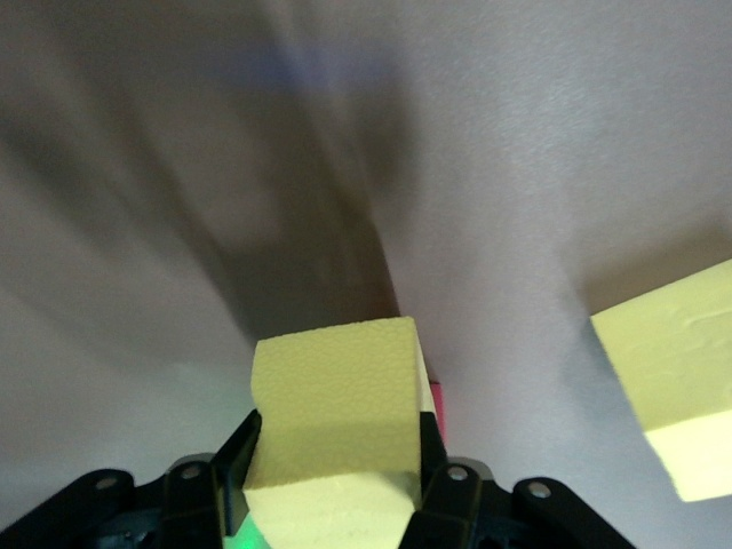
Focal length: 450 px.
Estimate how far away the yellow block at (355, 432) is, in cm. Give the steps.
Physical size ≈ 4.8 cm
Edge pixels: (260, 432), (420, 432)
Apparent size = 420 - 260 = 160 px
Depth = focal length · physical size / apparent size = 450 · 4.8 / 160 = 13.5 cm
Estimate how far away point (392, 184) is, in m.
0.16
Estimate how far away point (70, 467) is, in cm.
30.1
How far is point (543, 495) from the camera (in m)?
0.10
